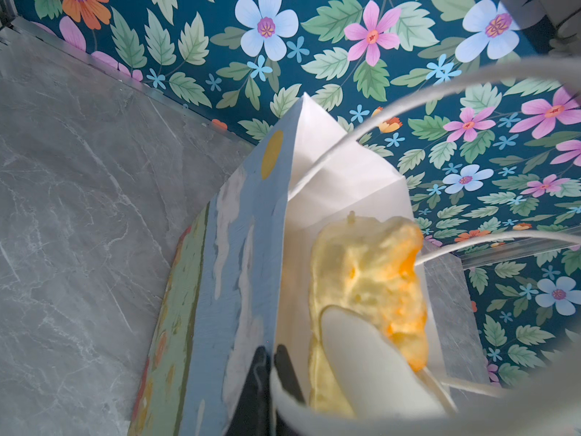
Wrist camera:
Operator: Which of these two is further from the camera: the spot at (65, 101), the spot at (130, 49)?
Robot: the spot at (130, 49)
Operator: Which of these two is further from the camera: the spot at (362, 176), the spot at (445, 314)?
Robot: the spot at (445, 314)
Operator: Which of these two is further from the camera: the spot at (234, 346), the spot at (27, 56)?
Robot: the spot at (27, 56)
Operator: Distance of the spot at (24, 211) from the lens?
Robot: 0.26 m
